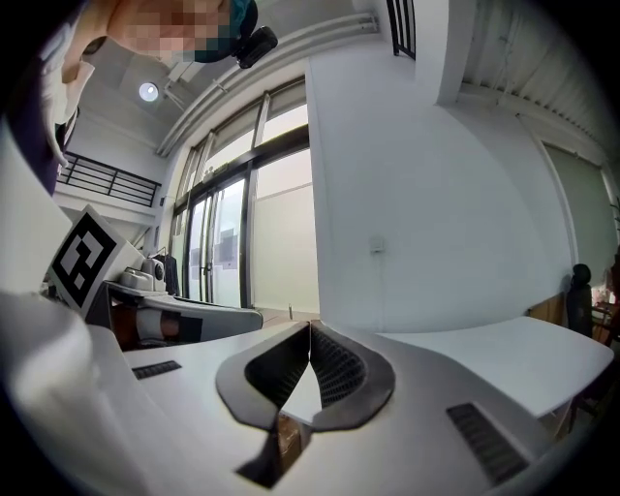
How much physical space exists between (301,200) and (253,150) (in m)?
1.098

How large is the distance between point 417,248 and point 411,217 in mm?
182

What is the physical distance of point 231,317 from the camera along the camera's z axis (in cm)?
9.3

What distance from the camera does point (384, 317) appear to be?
2.401 feet

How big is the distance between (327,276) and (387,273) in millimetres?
350

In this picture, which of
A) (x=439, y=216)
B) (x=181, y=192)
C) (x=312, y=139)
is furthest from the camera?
(x=181, y=192)

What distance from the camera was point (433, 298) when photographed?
2.086 ft

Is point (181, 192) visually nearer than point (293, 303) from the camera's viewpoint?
No

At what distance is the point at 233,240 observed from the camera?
1692 millimetres

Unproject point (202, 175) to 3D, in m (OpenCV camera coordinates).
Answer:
(-2.137, -1.438, 2.354)

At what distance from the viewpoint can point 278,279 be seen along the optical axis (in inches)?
55.09

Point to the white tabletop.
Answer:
(513,364)

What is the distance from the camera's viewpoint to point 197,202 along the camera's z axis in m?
2.244

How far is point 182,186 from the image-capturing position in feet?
9.068

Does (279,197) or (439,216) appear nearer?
(439,216)

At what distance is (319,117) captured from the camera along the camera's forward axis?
1064 mm

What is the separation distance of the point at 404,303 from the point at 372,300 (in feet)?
0.593

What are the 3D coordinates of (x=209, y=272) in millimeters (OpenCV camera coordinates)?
(-1391, 342, 1778)
